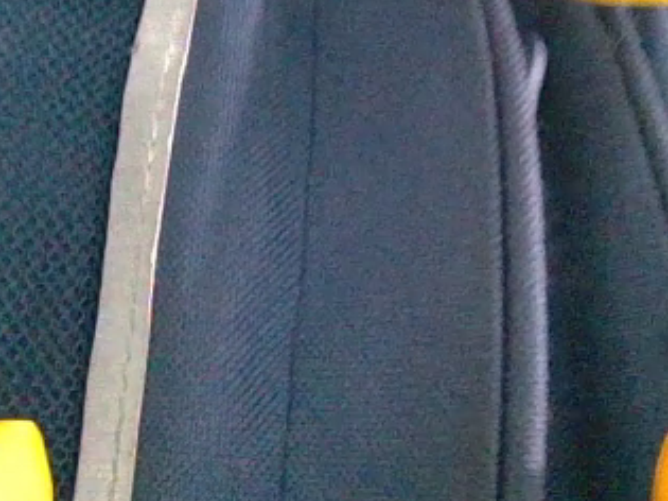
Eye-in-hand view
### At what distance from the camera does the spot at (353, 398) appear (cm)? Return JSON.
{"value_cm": 11.5}

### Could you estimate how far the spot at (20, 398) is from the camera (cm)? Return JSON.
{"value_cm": 11.1}

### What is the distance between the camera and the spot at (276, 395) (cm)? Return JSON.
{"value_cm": 11.5}

